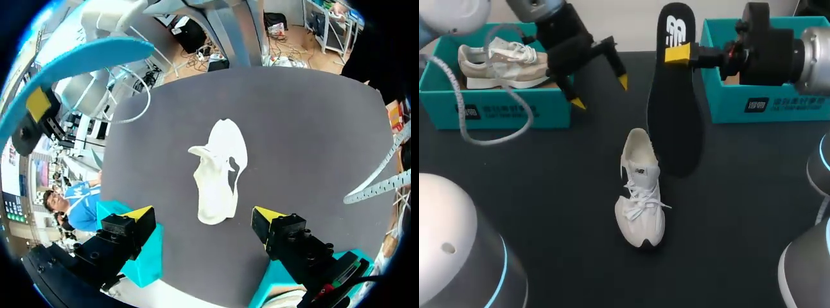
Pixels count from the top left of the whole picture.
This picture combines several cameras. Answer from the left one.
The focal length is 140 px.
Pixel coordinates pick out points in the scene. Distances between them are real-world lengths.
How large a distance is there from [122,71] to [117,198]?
3497mm

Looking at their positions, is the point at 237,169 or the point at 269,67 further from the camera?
the point at 269,67

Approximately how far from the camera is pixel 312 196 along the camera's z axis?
0.277 meters

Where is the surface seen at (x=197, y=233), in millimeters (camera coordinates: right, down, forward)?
(-22, 254, 405)

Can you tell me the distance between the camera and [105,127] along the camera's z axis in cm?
224.8

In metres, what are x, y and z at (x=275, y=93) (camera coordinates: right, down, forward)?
(0.235, -0.212, 0.370)

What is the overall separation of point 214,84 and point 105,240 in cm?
54.8

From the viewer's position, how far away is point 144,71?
221.4cm

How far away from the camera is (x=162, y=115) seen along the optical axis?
1.847 feet

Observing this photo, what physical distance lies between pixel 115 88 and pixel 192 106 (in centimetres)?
366.1

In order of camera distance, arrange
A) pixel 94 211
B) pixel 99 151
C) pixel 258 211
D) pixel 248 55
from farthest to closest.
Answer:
pixel 99 151, pixel 94 211, pixel 248 55, pixel 258 211

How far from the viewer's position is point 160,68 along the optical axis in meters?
1.787

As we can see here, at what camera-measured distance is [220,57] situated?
3.222 ft

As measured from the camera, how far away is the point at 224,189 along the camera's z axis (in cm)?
30.3

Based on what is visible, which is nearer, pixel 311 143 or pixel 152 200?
pixel 311 143

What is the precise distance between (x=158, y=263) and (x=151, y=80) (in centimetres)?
248.4

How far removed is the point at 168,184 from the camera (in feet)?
1.594
